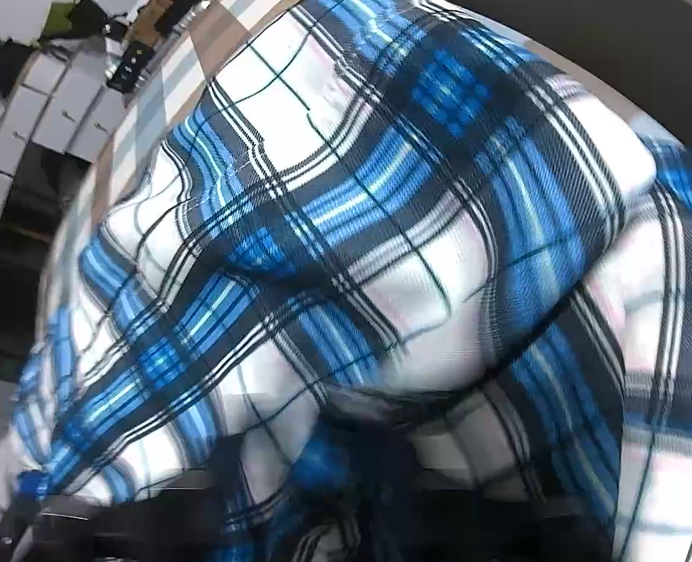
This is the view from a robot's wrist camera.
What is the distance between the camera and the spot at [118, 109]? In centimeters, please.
Roughly 112.6cm from the viewpoint.
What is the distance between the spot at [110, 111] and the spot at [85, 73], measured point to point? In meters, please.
Close to 0.193m.
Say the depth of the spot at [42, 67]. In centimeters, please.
It's about 83.8cm away.
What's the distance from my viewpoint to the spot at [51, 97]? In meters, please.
Roughly 0.939m.
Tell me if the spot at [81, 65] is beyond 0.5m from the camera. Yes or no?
yes
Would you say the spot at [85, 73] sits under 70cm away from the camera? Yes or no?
no
